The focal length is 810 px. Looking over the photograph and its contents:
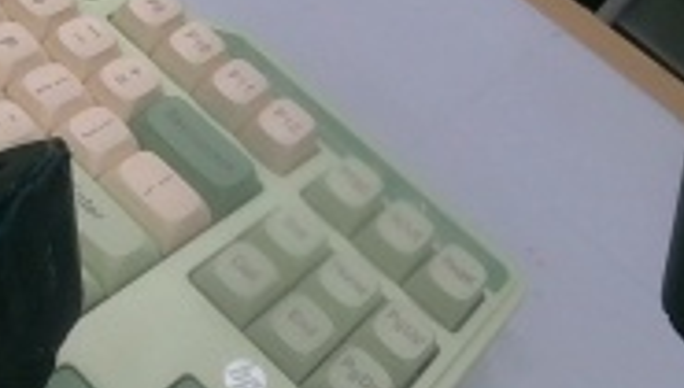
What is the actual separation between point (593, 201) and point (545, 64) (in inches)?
3.76

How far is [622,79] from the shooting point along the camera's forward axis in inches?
17.40

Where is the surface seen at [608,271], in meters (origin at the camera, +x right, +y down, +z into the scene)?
(0.104, 0.030, 0.321)

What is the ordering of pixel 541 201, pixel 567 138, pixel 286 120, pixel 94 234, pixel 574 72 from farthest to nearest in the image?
1. pixel 574 72
2. pixel 567 138
3. pixel 541 201
4. pixel 286 120
5. pixel 94 234

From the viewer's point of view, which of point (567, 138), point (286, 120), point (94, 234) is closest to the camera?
point (94, 234)

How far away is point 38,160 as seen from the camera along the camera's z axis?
0.091m

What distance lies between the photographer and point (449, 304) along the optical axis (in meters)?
0.219

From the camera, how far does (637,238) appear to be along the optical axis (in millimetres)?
347

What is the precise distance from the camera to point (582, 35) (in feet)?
1.637

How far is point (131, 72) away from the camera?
224 millimetres

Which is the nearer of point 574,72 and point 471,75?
point 471,75

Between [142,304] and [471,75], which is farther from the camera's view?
[471,75]

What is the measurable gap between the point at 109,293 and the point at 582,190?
22.9 centimetres

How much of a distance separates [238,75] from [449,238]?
3.18 inches

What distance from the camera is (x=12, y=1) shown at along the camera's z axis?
8.98 inches

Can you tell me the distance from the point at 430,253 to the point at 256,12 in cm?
15.1

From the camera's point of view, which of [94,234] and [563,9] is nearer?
[94,234]

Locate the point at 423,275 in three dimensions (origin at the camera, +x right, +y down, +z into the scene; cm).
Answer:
(2.2, 2.2, 22.2)

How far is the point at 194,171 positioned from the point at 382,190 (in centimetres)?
5.5

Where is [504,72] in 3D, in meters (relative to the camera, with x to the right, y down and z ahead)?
(0.078, -0.059, 0.391)

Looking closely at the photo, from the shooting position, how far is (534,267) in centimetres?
30.4

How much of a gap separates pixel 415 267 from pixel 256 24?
0.148m

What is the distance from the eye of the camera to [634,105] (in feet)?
1.404
